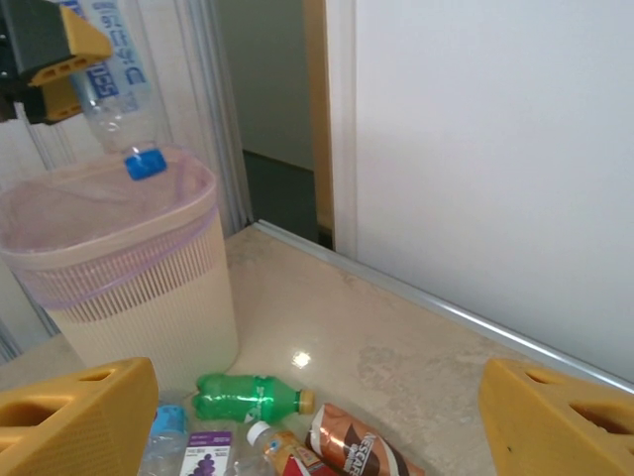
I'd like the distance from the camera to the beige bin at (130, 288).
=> About 43.8 centimeters
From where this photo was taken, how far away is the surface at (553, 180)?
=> About 55.5 centimeters
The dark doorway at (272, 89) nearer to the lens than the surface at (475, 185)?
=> No
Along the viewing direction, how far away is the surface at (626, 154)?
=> About 48.4 centimeters
